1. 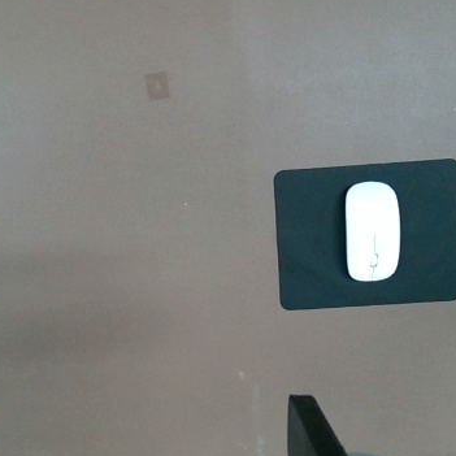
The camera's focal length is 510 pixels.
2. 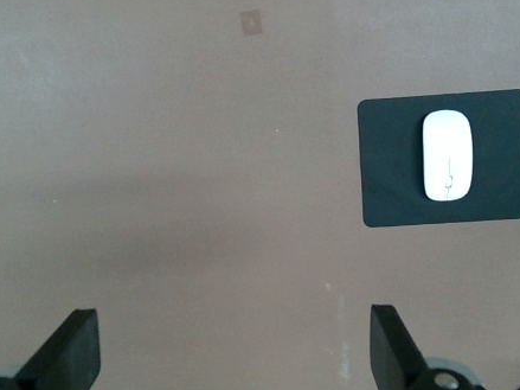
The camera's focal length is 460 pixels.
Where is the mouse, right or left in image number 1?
right
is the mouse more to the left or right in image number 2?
right
